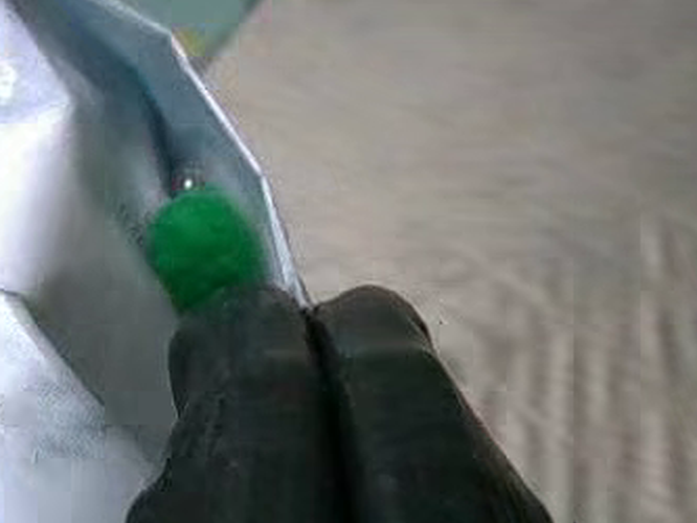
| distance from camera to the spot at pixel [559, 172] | 88.4 centimeters |
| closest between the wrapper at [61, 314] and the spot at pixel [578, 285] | The wrapper at [61, 314] |
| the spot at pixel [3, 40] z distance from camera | 11.3 centimeters |
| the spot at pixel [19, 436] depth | 9.4 centimeters |
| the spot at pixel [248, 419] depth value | 6.7 centimeters |
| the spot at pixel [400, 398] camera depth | 7.2 centimeters |
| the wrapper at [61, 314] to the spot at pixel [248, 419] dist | 3.9 centimeters |
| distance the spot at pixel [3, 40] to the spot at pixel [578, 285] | 66.7 centimeters |
